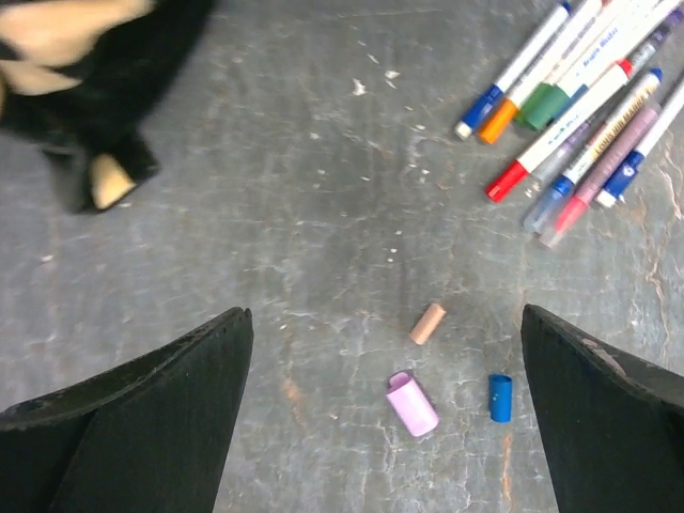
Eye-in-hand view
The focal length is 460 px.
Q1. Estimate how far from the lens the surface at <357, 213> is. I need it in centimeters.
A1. around 33.8 centimeters

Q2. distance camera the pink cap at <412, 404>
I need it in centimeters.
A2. around 32.7 centimeters

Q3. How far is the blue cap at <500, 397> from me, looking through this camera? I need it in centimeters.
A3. around 31.8 centimeters

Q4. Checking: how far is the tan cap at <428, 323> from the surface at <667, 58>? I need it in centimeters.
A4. around 24.4 centimeters

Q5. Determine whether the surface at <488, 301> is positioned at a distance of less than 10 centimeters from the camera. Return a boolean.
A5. false

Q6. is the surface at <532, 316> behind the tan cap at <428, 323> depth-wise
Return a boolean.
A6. false

